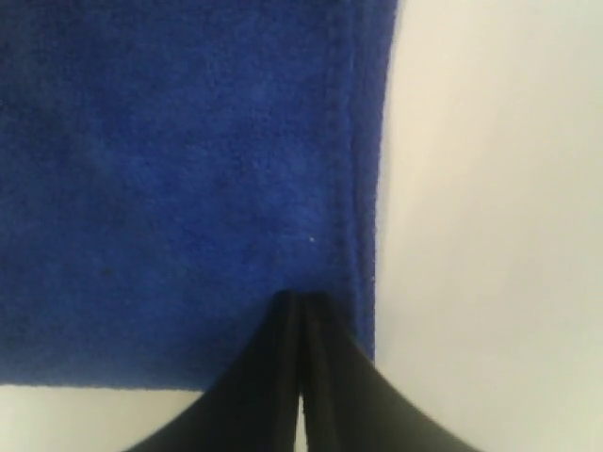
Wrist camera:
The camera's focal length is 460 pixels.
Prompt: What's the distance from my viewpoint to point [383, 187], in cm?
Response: 12 cm

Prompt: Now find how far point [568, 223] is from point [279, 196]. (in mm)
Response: 74 mm

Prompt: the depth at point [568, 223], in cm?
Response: 12 cm

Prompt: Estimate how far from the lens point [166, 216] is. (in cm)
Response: 11 cm

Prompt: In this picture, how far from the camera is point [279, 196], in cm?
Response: 11 cm

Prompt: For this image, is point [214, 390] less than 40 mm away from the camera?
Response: no

